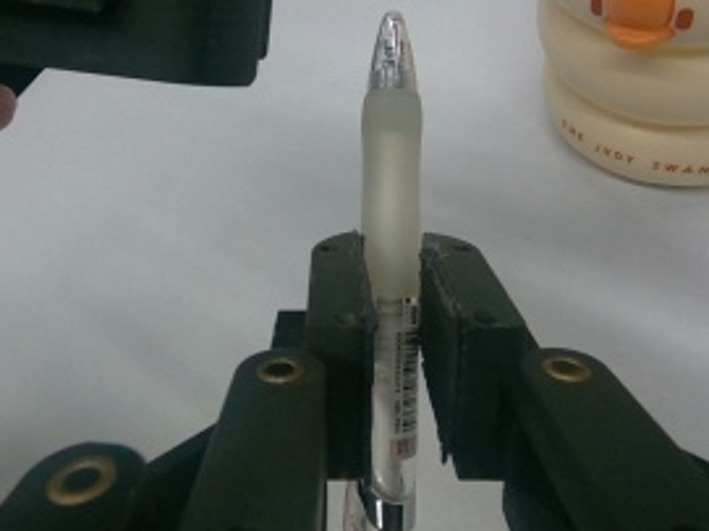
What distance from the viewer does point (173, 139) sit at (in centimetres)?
31.9

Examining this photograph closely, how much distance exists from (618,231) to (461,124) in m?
0.085

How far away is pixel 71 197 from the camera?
1.066 feet

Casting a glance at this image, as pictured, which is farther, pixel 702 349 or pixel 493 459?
pixel 702 349

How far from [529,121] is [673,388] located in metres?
0.122

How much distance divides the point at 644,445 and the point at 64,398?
260mm

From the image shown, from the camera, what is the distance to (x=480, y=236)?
0.226 meters

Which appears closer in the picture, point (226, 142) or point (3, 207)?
point (226, 142)

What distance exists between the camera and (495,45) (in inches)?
10.74

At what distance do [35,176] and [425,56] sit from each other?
248 millimetres

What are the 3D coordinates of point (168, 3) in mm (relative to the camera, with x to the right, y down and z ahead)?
(-23, -32, 67)

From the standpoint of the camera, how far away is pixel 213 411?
22.8 centimetres

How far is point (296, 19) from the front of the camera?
336mm

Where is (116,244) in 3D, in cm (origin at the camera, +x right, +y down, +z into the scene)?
(-12.4, -1.1, 29.4)

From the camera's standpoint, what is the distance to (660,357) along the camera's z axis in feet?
0.605

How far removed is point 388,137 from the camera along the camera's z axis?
0.086 meters

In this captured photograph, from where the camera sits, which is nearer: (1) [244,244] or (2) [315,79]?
(1) [244,244]
